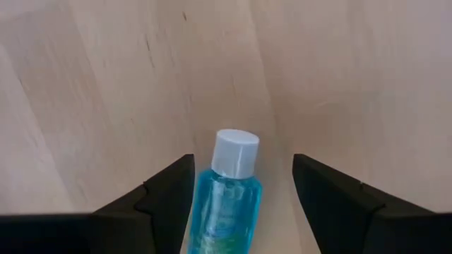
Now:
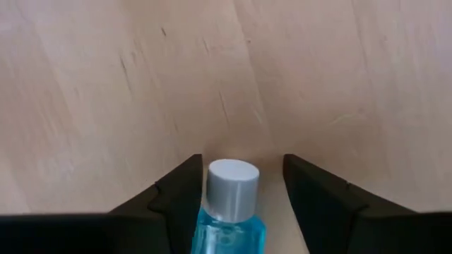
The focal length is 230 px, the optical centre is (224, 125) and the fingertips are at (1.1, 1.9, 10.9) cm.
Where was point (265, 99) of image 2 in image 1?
[269, 82]
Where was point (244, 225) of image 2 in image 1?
[244, 182]
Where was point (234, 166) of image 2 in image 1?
[238, 134]
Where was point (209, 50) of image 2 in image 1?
[223, 34]
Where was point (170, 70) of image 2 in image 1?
[188, 50]
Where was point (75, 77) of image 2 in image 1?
[105, 53]
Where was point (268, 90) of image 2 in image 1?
[272, 75]
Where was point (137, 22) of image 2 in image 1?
[162, 7]
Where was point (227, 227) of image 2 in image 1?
[229, 182]
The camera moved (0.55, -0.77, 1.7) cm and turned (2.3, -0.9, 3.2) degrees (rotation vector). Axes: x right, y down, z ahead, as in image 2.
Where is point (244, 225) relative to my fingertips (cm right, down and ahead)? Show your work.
In image 1: (244, 182)
Lens distortion: small
Without the rotation = (244, 182) rotated by (-2.3, 0.9, -3.2) degrees = (251, 191)
Disparity in y = 191 - 225 = -34 px
Pixels from centre = 191 - 125 = 66 px
Depth = (focal length * move down - pixels from centre * move ahead) / disparity = (230 * (-0.77) - 66 * 1.7) / (-34) = (-177.1 - 112.2) / (-34) = -289.3 / (-34) = 8.5 cm
Right of the camera = (x - centre x) * depth / focal length = (244 - 224) * 8.5 / 230 = 0.7 cm
Down from the camera = (y - centre y) * depth / focal length = (225 - 125) * 8.5 / 230 = 3.7 cm
Offset = (right, down, depth) - fingertips = (0.7, 3.7, 8.5) - (1.1, 1.9, 10.9) = (-0.4, 1.8, -2.4) cm
Is that point where the fingertips would close? maybe
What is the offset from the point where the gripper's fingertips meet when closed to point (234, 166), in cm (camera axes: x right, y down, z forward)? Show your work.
In image 1: (238, 134)
Lens distortion: small
Without the rotation = (238, 134) rotated by (-2.3, 0.9, -3.2) degrees = (242, 142)
Disparity in y = 142 - 166 = -24 px
Pixels from centre = 142 - 125 = 17 px
Depth = (focal length * move down - pixels from centre * move ahead) / disparity = (230 * (-0.77) - 17 * 1.7) / (-24) = (-177.1 - 28.9) / (-24) = -206 / (-24) = 8.6 cm
Right of the camera = (x - centre x) * depth / focal length = (234 - 224) * 8.6 / 230 = 0.4 cm
Down from the camera = (y - centre y) * depth / focal length = (166 - 125) * 8.6 / 230 = 1.5 cm
Offset = (right, down, depth) - fingertips = (0.4, 1.5, 8.6) - (1.1, 1.9, 10.9) = (-0.7, -0.4, -2.3) cm
Is that point where the fingertips would close? maybe
